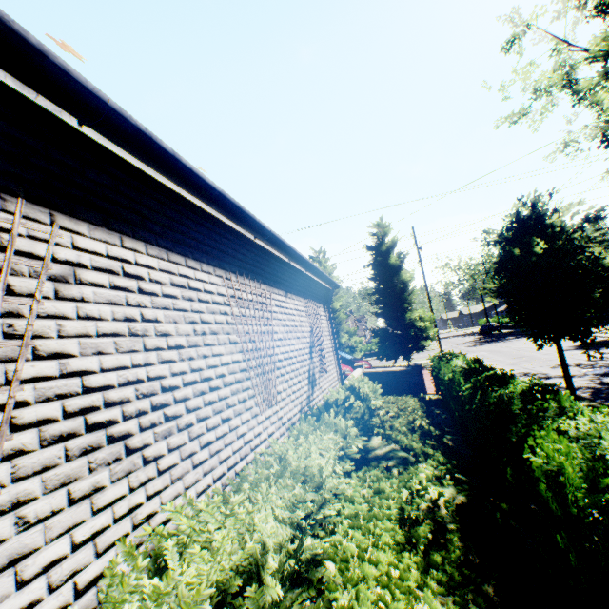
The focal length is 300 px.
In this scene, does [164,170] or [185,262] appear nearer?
[164,170]

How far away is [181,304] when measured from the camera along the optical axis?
115 inches

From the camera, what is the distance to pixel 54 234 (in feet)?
6.15

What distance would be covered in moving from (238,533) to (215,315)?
2055 mm

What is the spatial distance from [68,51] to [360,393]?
6800 millimetres

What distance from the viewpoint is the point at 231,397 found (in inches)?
134

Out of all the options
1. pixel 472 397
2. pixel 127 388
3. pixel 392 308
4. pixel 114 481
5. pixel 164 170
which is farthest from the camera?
pixel 392 308

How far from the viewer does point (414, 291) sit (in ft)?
80.6

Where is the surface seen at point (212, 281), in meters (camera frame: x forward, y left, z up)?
(3.53, 1.06, 0.27)

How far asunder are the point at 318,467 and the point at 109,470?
205 centimetres

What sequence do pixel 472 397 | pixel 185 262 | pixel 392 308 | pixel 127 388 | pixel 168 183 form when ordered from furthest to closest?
pixel 392 308, pixel 472 397, pixel 185 262, pixel 168 183, pixel 127 388

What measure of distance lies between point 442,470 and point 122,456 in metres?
4.71

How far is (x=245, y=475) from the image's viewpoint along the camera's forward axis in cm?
250

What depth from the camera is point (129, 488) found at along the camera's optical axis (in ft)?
6.66

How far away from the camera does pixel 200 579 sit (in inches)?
68.5

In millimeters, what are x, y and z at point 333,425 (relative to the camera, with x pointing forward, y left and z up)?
(4887, -466, -1947)

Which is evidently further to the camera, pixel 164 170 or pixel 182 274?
pixel 182 274

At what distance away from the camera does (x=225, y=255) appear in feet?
12.9

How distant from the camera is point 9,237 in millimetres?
1646

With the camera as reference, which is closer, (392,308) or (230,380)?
(230,380)

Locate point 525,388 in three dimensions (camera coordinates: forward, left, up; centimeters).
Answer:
(543, -394, -150)

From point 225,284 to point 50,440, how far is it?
7.70ft

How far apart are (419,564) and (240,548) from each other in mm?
1995
